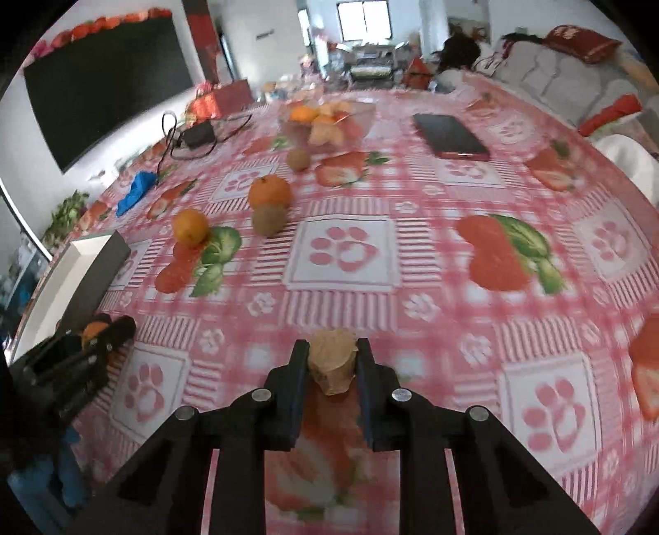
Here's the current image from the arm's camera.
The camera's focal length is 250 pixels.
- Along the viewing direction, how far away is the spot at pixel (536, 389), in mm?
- 95 mm
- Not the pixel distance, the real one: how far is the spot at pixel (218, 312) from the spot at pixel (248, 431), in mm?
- 116 mm
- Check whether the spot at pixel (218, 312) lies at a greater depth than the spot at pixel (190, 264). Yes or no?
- No
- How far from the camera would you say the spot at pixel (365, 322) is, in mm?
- 139 mm
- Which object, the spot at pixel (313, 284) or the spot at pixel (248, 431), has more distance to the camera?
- The spot at pixel (313, 284)
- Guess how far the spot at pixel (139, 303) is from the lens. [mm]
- 179 mm
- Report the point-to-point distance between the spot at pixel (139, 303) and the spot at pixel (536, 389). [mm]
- 299 mm
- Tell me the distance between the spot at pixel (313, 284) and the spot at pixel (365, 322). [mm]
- 42 mm
